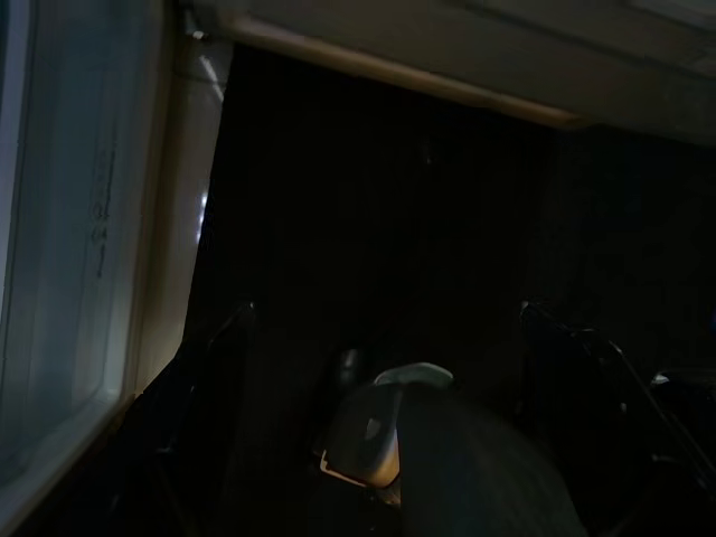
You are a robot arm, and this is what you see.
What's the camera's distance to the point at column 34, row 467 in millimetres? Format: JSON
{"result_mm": 331}
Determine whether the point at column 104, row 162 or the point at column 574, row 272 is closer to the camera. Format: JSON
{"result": "point at column 104, row 162"}
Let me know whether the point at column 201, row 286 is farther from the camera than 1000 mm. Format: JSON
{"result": false}
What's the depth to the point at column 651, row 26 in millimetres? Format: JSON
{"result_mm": 262}
